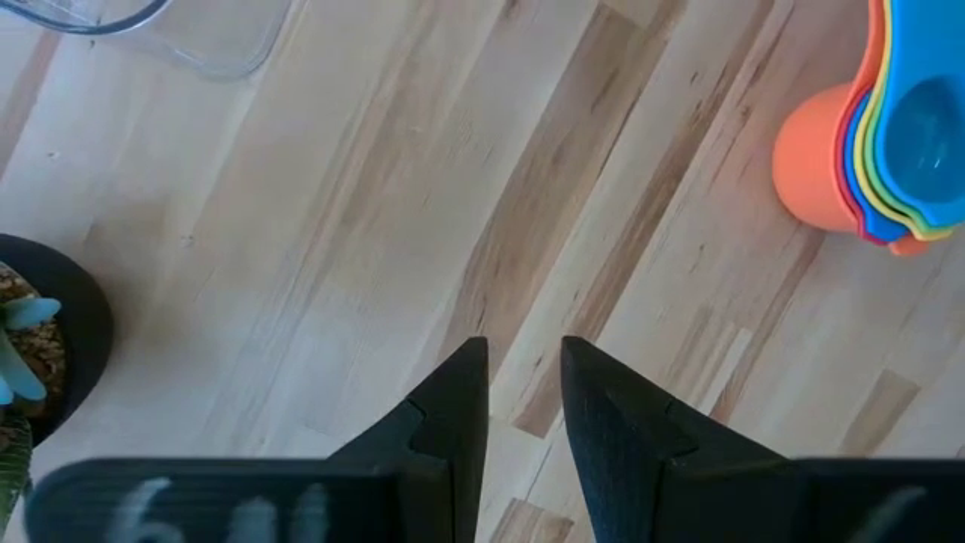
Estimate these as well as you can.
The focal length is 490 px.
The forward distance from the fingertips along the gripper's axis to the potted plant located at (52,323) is 0.077 meters.
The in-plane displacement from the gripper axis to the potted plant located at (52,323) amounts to 0.184 meters left and 0.028 meters down.
